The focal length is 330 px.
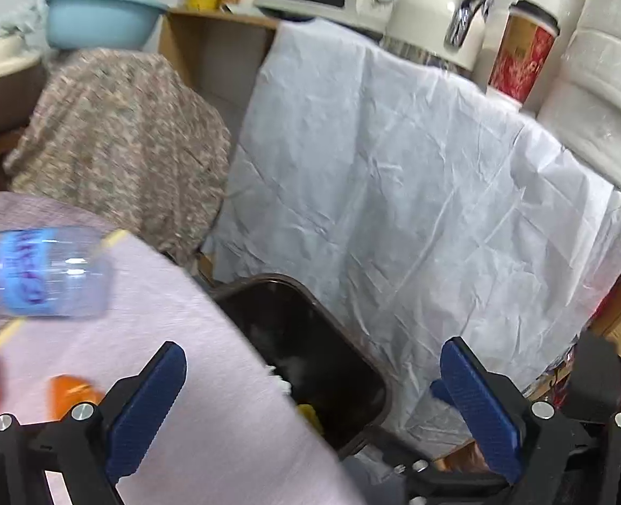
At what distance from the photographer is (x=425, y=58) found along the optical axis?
1.392 feet

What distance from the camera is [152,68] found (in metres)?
0.584

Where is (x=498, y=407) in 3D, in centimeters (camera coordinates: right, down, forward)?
(4.9, 4.1, 6.9)

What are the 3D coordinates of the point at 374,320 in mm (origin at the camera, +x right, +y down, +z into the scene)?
(115, 122, 575)

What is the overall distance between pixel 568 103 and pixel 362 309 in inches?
19.35

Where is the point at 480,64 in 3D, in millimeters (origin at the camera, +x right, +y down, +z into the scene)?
(286, -317, 439)

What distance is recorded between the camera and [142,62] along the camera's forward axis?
55.7 centimetres

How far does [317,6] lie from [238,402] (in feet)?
2.484

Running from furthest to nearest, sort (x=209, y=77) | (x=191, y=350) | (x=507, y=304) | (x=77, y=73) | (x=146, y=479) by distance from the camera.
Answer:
(x=209, y=77) → (x=77, y=73) → (x=507, y=304) → (x=191, y=350) → (x=146, y=479)

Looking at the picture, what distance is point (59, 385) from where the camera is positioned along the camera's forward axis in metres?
0.157

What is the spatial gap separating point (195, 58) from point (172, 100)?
1.704 feet

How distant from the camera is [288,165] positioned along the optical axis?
2.015ft

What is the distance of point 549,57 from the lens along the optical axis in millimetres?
339

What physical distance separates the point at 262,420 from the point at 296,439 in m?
0.028

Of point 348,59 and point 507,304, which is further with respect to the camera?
point 348,59

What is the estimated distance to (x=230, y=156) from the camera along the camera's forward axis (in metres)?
0.912

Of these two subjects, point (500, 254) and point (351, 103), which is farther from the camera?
point (351, 103)

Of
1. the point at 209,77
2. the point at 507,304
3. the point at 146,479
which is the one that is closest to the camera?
the point at 146,479

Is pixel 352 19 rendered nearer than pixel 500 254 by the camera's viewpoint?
No

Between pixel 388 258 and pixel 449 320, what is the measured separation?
0.461ft

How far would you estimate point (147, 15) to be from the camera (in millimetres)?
541

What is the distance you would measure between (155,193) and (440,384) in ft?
2.510

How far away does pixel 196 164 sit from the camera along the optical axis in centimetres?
83.2
